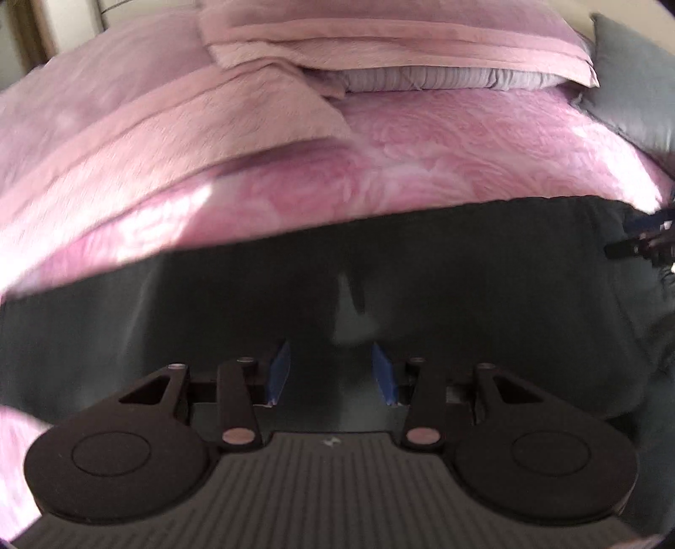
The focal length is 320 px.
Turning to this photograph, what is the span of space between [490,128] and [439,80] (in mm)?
113

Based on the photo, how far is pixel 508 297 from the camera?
0.218 metres

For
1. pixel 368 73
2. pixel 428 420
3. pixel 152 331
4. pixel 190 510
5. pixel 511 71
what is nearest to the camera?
pixel 190 510

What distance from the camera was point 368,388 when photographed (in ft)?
0.617

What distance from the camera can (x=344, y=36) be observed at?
0.915 feet

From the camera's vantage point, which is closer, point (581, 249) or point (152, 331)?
point (152, 331)

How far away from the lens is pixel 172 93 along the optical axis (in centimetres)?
22.1

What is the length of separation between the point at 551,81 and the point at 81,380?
85.6cm

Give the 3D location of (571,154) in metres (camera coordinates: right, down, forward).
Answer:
(0.369, -0.176, 0.353)

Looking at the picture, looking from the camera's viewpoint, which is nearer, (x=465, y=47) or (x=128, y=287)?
(x=128, y=287)

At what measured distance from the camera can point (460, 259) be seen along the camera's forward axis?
240 millimetres

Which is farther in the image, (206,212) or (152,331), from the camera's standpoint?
(206,212)

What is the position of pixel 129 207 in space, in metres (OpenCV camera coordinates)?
(-0.197, -0.061, 0.261)

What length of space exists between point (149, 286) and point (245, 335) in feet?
0.325

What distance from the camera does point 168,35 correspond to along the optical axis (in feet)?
0.796

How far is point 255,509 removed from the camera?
41mm

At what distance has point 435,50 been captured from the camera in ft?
1.080

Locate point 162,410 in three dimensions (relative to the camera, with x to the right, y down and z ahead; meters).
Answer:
(-0.042, 0.035, 0.065)

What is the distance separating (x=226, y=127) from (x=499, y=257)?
0.877 ft

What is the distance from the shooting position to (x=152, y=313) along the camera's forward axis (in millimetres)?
218

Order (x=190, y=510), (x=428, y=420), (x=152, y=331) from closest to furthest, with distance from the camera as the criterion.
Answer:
(x=190, y=510) < (x=428, y=420) < (x=152, y=331)

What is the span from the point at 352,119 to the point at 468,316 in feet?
0.922

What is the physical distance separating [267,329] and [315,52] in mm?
280
